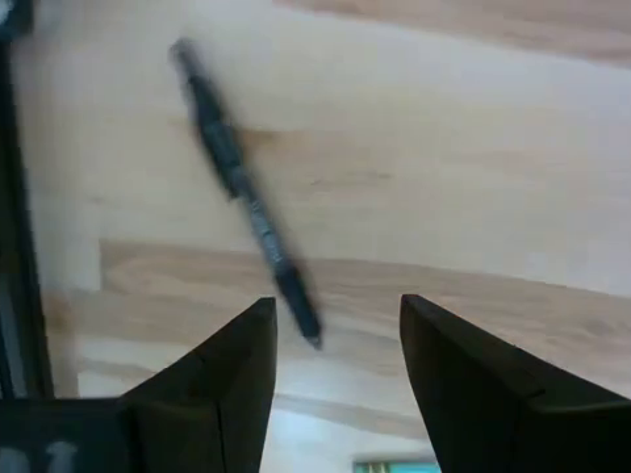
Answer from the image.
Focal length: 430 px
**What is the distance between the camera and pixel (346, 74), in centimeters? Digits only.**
16.0

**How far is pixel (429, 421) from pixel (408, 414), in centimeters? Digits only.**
15.4

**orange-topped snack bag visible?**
no

